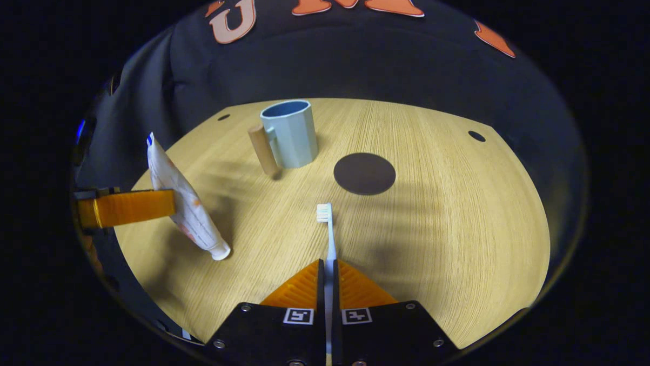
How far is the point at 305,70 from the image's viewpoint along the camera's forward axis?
427 mm

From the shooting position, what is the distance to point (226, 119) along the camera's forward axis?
0.495 metres

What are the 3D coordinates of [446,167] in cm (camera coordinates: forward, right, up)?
(23.2, 19.9, 3.1)

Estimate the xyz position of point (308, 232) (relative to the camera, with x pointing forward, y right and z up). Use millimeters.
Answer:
(183, -18, -61)

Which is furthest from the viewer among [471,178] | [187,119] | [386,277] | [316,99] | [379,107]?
[187,119]

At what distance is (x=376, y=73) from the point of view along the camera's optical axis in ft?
1.208

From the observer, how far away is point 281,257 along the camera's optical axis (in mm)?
163

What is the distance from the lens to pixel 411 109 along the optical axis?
0.399 meters

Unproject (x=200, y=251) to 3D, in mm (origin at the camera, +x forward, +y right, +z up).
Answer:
(169, -166, -101)

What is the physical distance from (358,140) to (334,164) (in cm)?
8.1

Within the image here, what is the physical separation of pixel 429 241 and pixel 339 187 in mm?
137

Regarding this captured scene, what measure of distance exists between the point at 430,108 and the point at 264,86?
0.566 m

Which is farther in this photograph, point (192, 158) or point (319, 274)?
point (192, 158)

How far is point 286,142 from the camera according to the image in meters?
0.229

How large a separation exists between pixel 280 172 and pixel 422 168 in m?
0.219

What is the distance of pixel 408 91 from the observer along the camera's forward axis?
1.245 ft

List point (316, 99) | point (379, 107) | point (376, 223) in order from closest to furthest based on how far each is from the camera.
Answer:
point (376, 223) < point (379, 107) < point (316, 99)

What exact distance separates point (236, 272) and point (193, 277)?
0.075 metres

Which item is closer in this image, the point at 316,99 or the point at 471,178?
the point at 471,178

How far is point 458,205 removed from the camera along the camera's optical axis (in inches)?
7.10

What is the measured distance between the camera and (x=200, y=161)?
1.049ft

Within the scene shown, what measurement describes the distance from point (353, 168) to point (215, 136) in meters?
0.407
